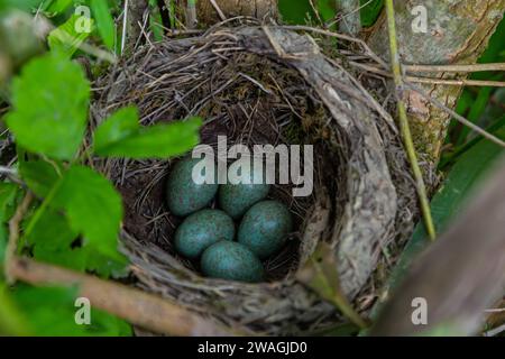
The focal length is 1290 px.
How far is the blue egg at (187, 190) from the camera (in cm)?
57.9
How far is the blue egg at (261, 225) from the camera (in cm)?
57.1
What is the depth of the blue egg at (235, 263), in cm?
55.1
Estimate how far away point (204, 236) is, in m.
0.571
